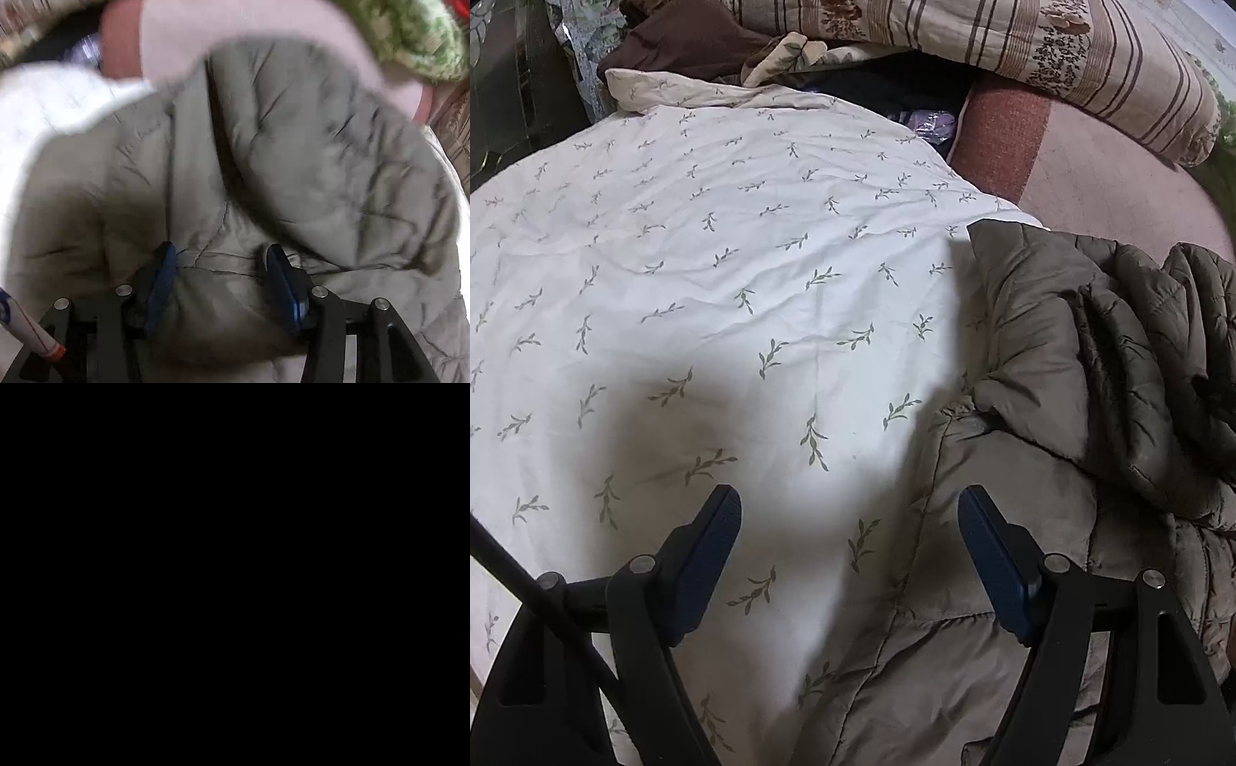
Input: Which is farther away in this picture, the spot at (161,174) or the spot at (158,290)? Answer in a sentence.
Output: The spot at (161,174) is the farther one.
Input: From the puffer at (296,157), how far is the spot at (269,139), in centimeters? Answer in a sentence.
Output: It's about 1.7 cm.
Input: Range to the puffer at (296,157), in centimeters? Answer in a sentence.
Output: It's 11.2 cm away.
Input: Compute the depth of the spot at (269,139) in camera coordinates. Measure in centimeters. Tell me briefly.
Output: Close to 11.1 cm.
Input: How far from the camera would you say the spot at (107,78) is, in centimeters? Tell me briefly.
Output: 33.3 cm or so.
